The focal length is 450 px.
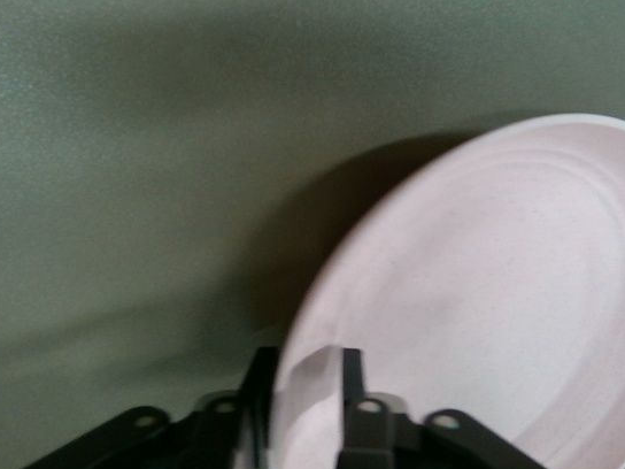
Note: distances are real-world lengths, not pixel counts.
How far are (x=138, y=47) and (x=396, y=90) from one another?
0.079m

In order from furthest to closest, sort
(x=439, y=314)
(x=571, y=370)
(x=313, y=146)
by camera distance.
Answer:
(x=571, y=370) → (x=439, y=314) → (x=313, y=146)

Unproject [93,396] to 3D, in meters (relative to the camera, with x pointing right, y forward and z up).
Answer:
(-0.073, 0.154, -0.054)

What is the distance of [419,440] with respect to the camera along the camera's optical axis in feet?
0.367

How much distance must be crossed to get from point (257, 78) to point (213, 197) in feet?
0.128

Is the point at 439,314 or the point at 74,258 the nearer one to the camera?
the point at 74,258

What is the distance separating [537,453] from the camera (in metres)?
0.214

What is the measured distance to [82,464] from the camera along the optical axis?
0.330ft

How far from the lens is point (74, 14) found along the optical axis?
117 mm

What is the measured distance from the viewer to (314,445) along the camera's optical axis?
164 mm

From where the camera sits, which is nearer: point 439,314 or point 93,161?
point 93,161

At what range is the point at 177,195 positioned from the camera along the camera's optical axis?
139 millimetres

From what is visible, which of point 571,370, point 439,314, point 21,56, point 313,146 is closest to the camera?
point 21,56

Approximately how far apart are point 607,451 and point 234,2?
0.827 feet

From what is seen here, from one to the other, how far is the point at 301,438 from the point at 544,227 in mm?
121

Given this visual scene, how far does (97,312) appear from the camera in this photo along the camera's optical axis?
145 mm

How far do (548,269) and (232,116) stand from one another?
0.453 feet

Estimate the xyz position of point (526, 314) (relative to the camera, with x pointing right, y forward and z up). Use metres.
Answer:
(0.091, 0.185, -0.034)

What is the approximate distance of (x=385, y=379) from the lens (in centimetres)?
17.4

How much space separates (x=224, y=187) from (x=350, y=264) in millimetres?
48

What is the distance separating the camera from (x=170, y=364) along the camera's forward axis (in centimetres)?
15.7

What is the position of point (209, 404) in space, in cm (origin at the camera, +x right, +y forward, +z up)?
(-2.8, 12.4, -4.6)
